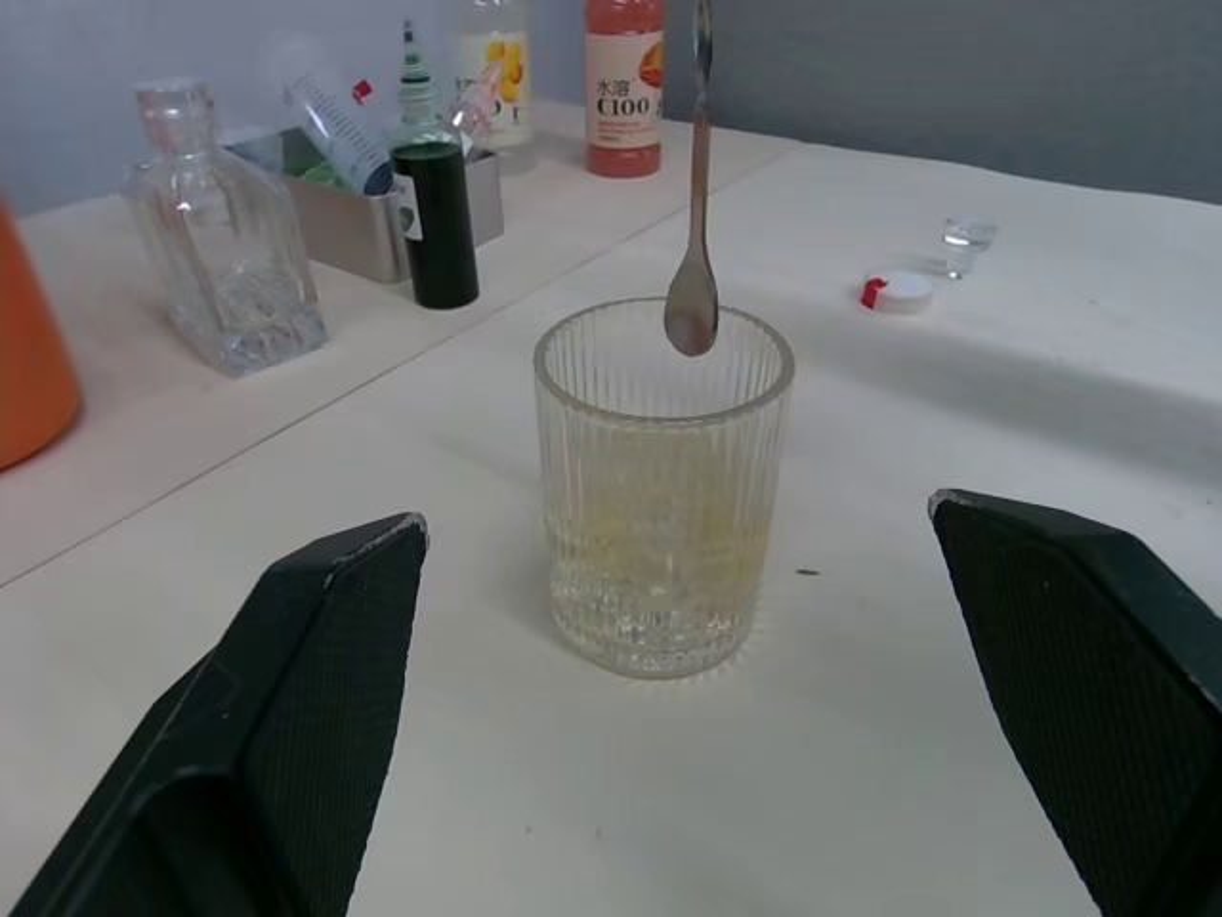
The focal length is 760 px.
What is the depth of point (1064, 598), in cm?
7.3
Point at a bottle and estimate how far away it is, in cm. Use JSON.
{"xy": [214, 214], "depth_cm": 33.7}
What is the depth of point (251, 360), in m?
0.373
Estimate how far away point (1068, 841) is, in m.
0.073
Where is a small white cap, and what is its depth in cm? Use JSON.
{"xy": [892, 291], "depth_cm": 41.7}
